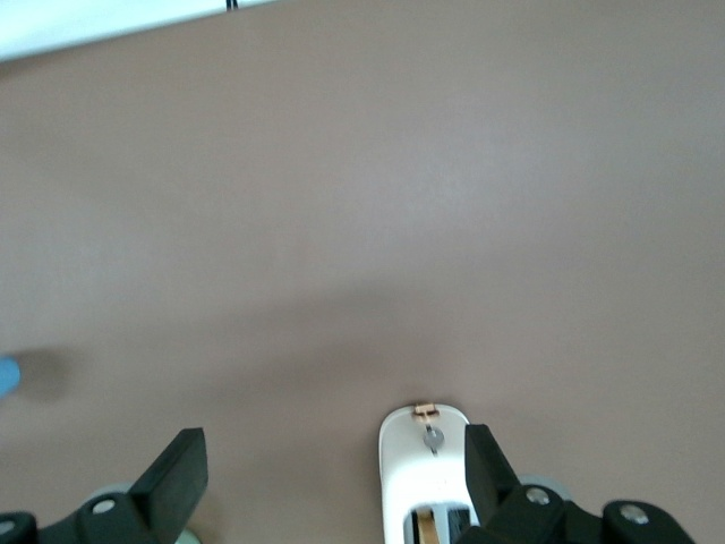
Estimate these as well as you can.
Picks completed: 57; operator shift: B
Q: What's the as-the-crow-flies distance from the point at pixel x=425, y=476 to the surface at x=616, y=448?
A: 34.1cm
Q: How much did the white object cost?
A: The photo can't tell me its price.
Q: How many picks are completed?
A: 57 picks
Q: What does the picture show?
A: A plain greyish-beige surface with a white rounded object near dark gripper jaws, a bit of something blue at the left edge and a bright white strip at the top left.
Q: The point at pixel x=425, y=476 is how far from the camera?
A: 49.6cm
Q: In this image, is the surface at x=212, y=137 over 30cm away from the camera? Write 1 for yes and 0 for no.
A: 1
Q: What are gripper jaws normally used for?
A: They are used to grasp and hold objects.
